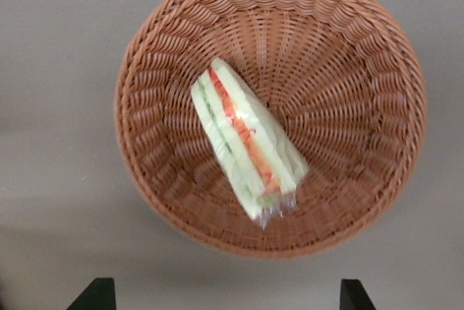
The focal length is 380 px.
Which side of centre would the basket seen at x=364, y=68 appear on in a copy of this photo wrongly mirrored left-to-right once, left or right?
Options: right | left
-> left
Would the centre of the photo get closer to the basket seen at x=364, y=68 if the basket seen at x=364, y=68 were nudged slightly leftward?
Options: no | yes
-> yes
